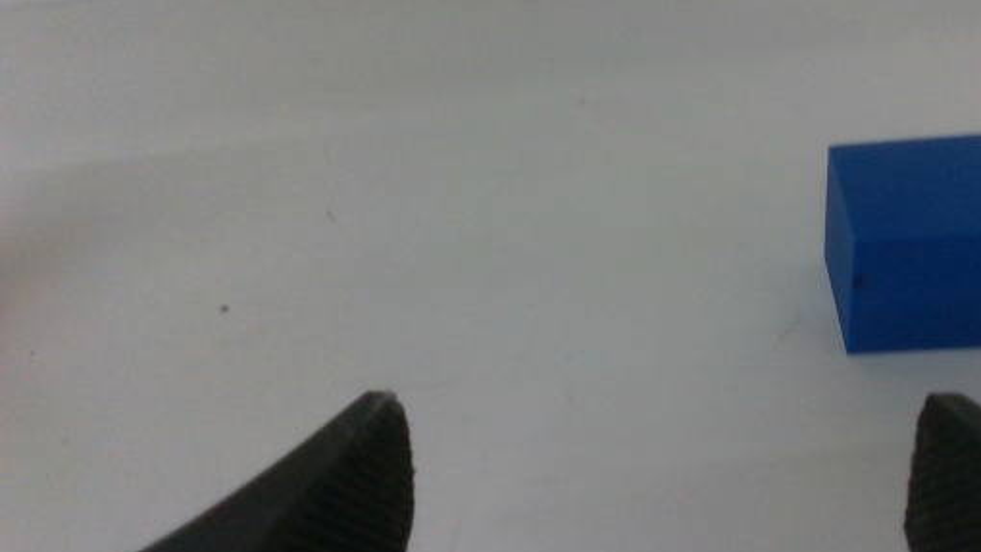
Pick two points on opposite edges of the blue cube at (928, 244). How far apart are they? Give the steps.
Real span ~ 6.8 cm
Endpoints: (923, 139), (934, 349)
Span in pixels = sqrt((934 - 923)**2 + (349 - 139)**2) = 210 px
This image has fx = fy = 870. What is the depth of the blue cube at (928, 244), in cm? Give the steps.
Depth = focal length * real span / span in pixels = 870 * 6.8 / 210 = 28.2 cm
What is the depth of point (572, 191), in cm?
37.4
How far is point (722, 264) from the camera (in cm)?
32.9
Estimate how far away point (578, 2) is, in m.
0.516
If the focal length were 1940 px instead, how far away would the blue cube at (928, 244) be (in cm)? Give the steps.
Depth = focal length * real span / span in pixels = 1940 * 6.8 / 210 = 62.8 cm
